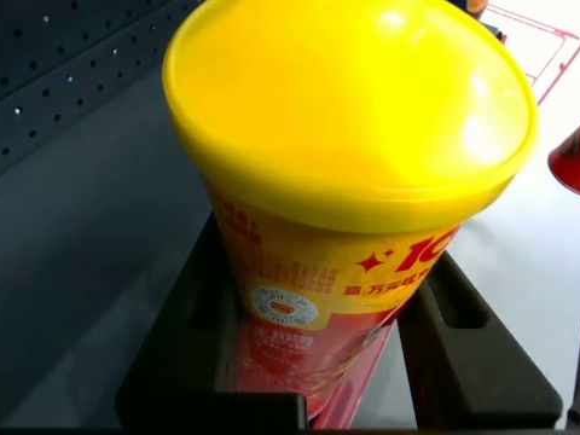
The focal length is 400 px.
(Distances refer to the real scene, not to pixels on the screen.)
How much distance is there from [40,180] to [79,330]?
13.7 centimetres

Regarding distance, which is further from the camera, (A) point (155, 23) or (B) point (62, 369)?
(A) point (155, 23)

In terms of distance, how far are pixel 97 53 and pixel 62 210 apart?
0.459 ft

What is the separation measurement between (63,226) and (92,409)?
0.135 meters

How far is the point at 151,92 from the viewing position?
38.8cm

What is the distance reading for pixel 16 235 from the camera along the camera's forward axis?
0.280 meters

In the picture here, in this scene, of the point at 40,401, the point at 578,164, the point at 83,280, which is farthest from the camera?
the point at 578,164

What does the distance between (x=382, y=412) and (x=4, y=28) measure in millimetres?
355

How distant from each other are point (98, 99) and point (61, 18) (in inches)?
3.13

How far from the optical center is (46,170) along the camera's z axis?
1.036 ft

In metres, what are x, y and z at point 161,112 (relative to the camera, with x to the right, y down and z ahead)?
(-0.121, -0.098, 0.372)

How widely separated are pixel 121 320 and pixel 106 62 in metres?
0.233

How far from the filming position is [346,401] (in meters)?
0.243

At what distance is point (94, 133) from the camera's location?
13.60 inches

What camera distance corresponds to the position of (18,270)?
26.4cm

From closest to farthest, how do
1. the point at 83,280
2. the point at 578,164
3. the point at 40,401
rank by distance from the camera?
the point at 40,401 < the point at 83,280 < the point at 578,164

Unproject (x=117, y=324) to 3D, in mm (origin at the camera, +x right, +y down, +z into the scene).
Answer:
(-109, 68, 247)

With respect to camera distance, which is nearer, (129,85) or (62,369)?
(62,369)

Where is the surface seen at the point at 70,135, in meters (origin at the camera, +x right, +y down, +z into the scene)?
(-0.190, -0.071, 0.340)

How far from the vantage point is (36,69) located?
292 mm

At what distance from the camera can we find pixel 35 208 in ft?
0.965

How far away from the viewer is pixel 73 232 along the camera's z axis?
0.935 feet
